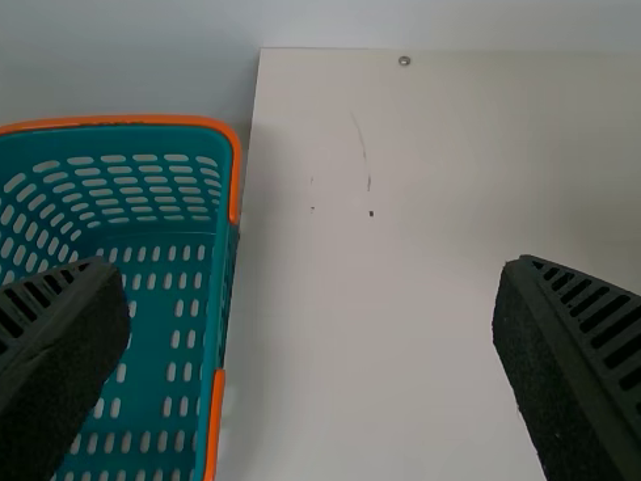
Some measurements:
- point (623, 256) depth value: 0.47m
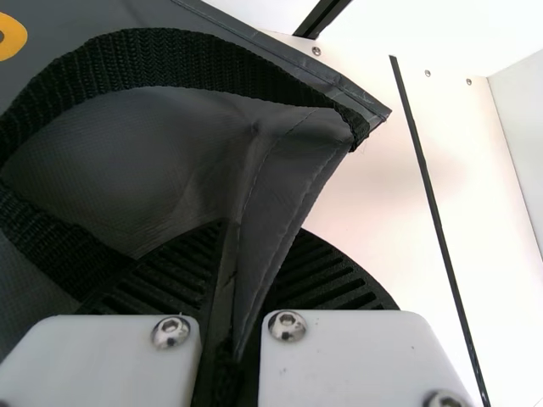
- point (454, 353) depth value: 0.46m
